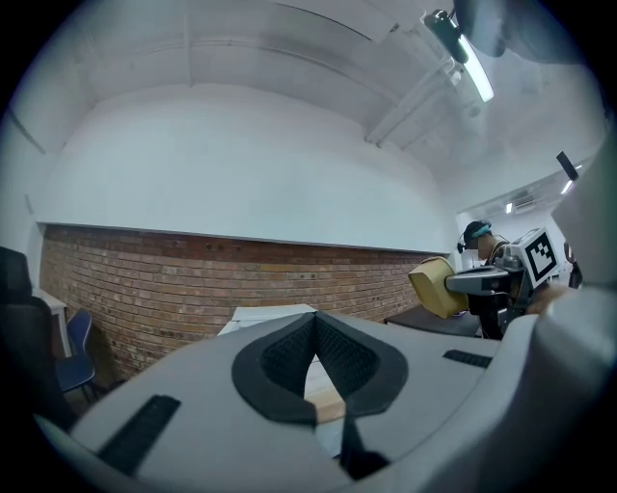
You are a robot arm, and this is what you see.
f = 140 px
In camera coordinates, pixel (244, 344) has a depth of 0.063 metres.
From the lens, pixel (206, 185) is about 0.777 metres away.
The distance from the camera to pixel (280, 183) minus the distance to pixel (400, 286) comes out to -0.464 metres.
